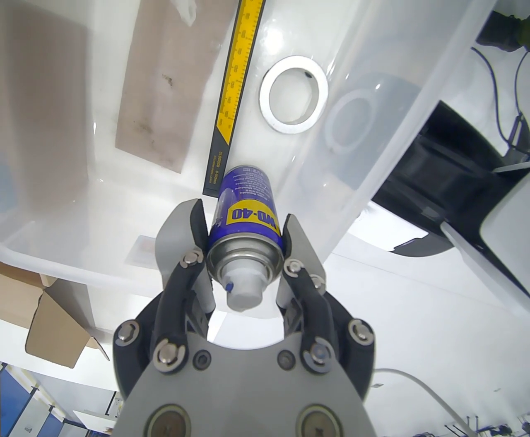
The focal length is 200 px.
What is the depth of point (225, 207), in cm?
12.5
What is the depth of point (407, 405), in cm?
237.4
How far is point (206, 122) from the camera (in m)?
0.16
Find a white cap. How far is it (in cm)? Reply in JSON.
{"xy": [243, 278], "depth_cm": 9.8}
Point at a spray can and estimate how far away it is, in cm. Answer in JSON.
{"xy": [245, 254], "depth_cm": 10.2}
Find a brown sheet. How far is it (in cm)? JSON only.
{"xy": [172, 56], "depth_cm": 13.5}
